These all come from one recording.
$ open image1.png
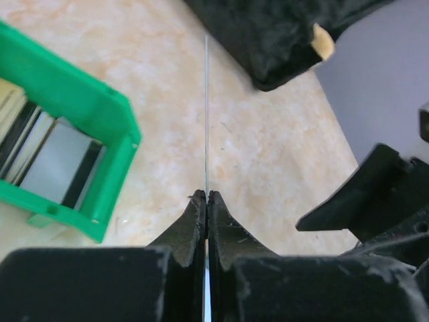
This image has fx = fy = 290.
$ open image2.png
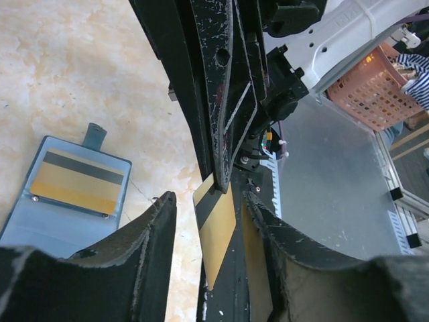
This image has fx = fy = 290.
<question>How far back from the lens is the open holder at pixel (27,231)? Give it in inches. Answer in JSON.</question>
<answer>{"answer_in": 10.0}</answer>
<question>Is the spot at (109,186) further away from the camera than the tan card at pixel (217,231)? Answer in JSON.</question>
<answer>{"answer": true}</answer>
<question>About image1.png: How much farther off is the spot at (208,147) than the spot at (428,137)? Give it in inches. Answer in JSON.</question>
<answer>{"answer_in": 5.7}</answer>
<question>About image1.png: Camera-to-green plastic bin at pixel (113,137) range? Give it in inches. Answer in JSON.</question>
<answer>{"answer_in": 11.7}</answer>
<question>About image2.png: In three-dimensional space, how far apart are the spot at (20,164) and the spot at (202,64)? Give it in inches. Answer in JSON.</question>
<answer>{"answer_in": 9.6}</answer>
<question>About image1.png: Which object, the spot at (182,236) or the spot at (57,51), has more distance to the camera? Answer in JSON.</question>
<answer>{"answer": "spot at (57,51)"}</answer>
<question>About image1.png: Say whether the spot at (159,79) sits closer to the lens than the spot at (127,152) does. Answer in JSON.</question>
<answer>{"answer": false}</answer>
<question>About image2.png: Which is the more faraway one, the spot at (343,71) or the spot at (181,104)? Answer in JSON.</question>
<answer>{"answer": "spot at (343,71)"}</answer>
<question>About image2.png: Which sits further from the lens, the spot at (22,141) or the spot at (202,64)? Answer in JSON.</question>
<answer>{"answer": "spot at (22,141)"}</answer>
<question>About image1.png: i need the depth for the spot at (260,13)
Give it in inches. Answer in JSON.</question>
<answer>{"answer_in": 16.3}</answer>
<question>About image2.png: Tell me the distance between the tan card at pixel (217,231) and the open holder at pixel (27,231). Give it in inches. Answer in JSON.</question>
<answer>{"answer_in": 7.5}</answer>
